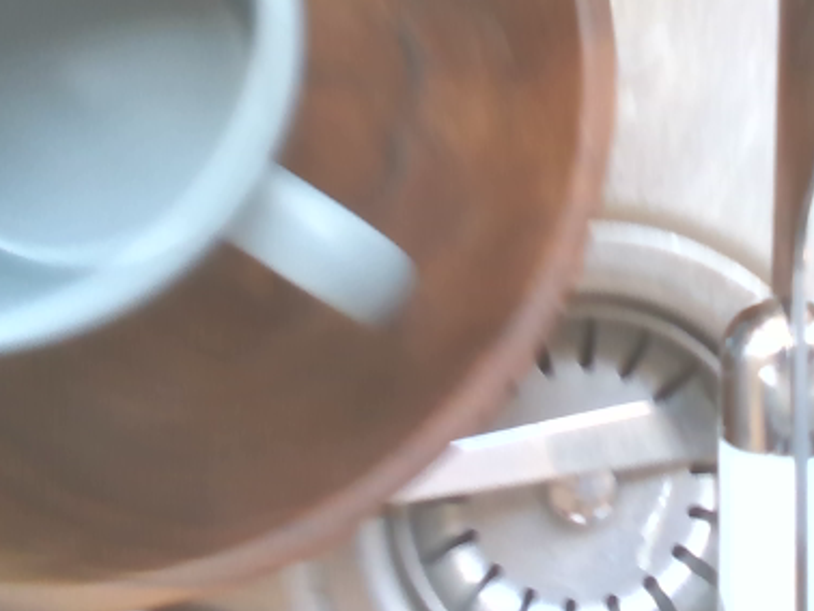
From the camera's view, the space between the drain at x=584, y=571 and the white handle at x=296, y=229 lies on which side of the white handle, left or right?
right

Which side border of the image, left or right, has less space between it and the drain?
right

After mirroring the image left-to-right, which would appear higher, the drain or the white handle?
the white handle

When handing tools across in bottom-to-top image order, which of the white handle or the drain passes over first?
the drain

